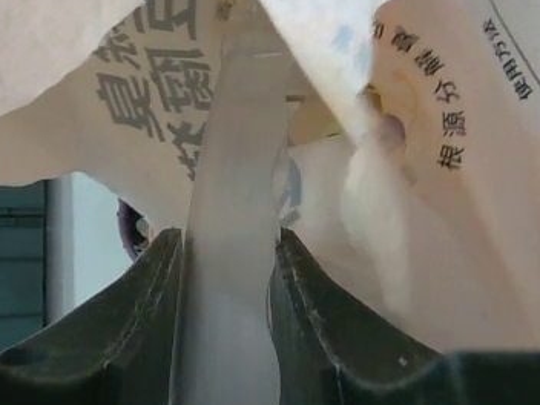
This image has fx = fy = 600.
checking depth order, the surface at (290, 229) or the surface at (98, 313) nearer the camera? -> The surface at (98, 313)
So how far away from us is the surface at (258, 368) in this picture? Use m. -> 0.119m
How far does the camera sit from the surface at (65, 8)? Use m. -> 0.145m
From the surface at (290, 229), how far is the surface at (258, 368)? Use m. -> 0.032m
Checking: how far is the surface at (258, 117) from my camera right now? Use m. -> 0.151m
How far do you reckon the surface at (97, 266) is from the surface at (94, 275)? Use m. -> 0.042m
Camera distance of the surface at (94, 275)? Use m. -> 2.411m
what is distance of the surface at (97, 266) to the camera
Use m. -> 2.434m
